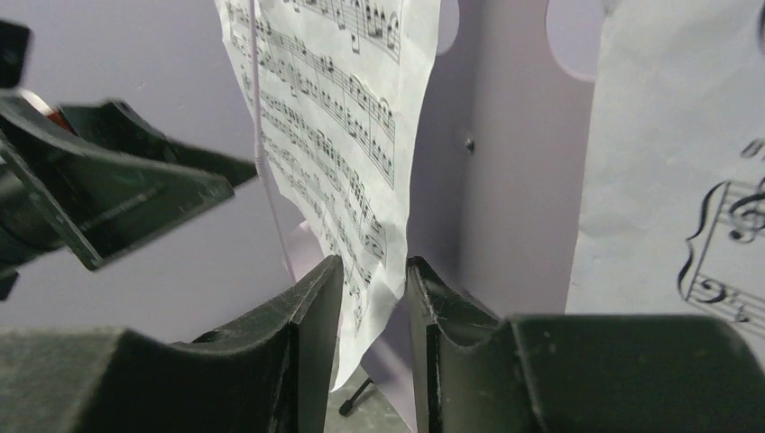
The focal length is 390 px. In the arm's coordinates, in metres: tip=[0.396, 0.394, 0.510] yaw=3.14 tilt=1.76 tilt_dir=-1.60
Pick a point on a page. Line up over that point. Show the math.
Page: at (670, 244)
Going straight down, the gripper lands at: (375, 268)
Error right in the image ≈ 0.065 m
Error up in the image ≈ -0.055 m, after correcting for the viewing angle (in raw pixels, the point is above the landing spot)
Image right, in the arm's axes = (cos(yaw), sin(yaw)) = (cos(3.14), sin(3.14)) = (-1.000, 0.002)
Image up, in the arm's axes = (-sin(yaw), cos(yaw)) = (-0.002, -1.000)
Move = error right × image right + error up × image up = 0.065 × (-1.000, 0.002) + (-0.055) × (-0.002, -1.000) = (-0.065, 0.055) m
Goal = tip + move = (0.396, 0.394) + (-0.065, 0.055) = (0.331, 0.449) m
Length of the move = √((-0.065)² + 0.055²) = 0.085 m
Lined up to begin with (within 0.02 m)? 0.085 ≥ 0.02, so no
